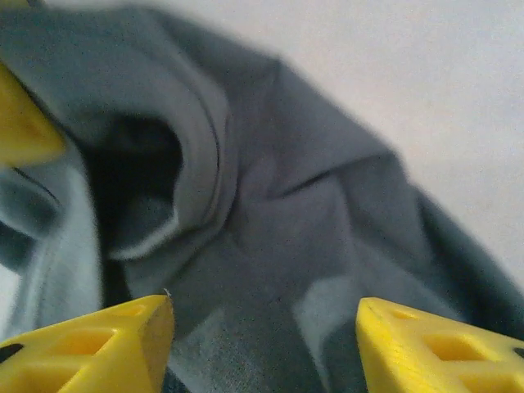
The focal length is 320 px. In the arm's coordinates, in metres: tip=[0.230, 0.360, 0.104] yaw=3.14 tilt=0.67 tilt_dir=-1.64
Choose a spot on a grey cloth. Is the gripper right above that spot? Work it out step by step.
Grey cloth: at (254, 200)
Where the gripper would land: (260, 299)
Offset right in the image ≈ -0.002 m
Offset up in the image ≈ 0.040 m
Image right, in the arm's axes = (cos(yaw), sin(yaw)) = (cos(3.14), sin(3.14)) = (-1.000, 0.002)
Image up, in the arm's axes = (-sin(yaw), cos(yaw)) = (-0.002, -1.000)
Move = offset right * image right + offset up * image up = -0.002 * (-1.000, 0.002) + 0.040 * (-0.002, -1.000) = (0.002, -0.040) m
Target = tip + move = (0.230, 0.360) + (0.002, -0.040) = (0.232, 0.320) m
Distance to move = sqrt(0.002^2 + (-0.040)^2) = 0.040 m
Lined up (within 0.02 m)? 0.040 >= 0.02, so no
